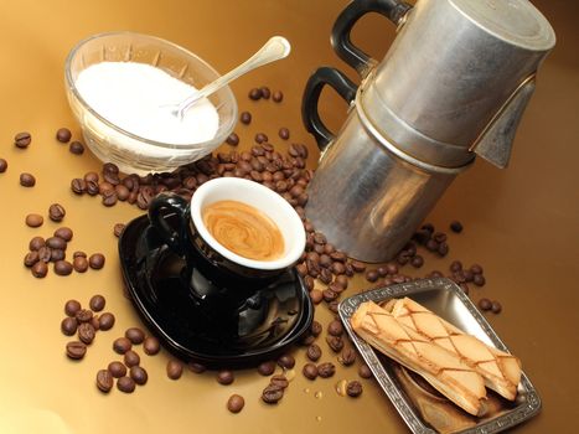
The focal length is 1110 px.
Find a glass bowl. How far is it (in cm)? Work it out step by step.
Location: (125, 140)
Endpoints: (68, 55), (218, 145)
Size in pixels = sqrt((218 - 68)**2 + (145 - 55)**2) = 175 px
Physical size ~ 11.2 cm
Depth = focal length * physical size / size in pixels = 1110 * 11.2 / 175 = 71.0 cm
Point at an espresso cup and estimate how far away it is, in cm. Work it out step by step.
Location: (215, 251)
Endpoints: (149, 216), (304, 246)
Size in pixels = sqrt((304 - 149)**2 + (246 - 216)**2) = 158 px
Physical size ~ 8.8 cm
Depth = focal length * physical size / size in pixels = 1110 * 8.8 / 158 = 61.8 cm
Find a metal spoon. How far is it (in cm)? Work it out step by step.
Location: (249, 65)
Endpoints: (171, 113), (287, 41)
Size in pixels = sqrt((287 - 171)**2 + (113 - 41)**2) = 137 px
Physical size ~ 8.8 cm
Depth = focal length * physical size / size in pixels = 1110 * 8.8 / 137 = 71.3 cm
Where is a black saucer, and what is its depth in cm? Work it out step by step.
Location: (201, 313)
Endpoints: (122, 268), (295, 340)
Size in pixels = sqrt((295 - 122)**2 + (340 - 268)**2) = 187 px
Physical size ~ 10.9 cm
Depth = focal length * physical size / size in pixels = 1110 * 10.9 / 187 = 64.7 cm
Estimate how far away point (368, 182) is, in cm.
71.6
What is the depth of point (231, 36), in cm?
84.4
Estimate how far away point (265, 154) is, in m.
0.778
